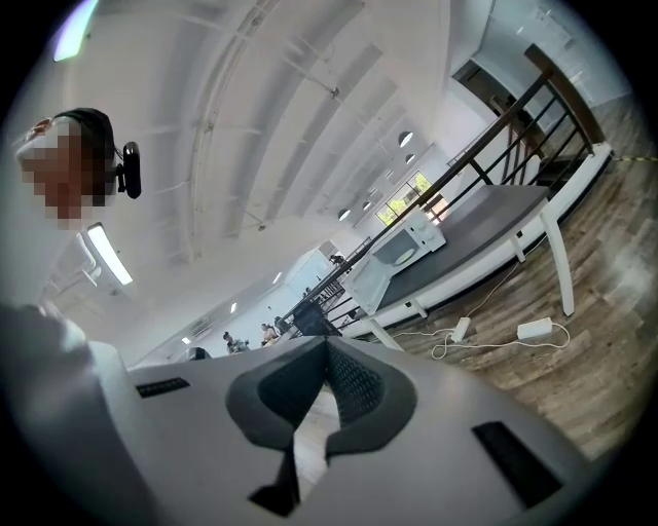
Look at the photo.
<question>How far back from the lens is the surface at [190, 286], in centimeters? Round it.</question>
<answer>approx. 291 cm</answer>
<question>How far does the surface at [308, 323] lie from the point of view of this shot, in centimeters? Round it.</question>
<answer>approx. 226 cm</answer>
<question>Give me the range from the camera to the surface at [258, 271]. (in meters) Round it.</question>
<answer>approx. 4.18 m</answer>
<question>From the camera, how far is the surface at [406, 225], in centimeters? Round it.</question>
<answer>approx. 86 cm</answer>
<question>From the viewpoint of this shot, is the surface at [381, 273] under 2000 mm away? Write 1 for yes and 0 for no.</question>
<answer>1</answer>
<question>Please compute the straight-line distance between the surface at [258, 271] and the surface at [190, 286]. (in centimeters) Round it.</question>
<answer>approx. 178 cm</answer>
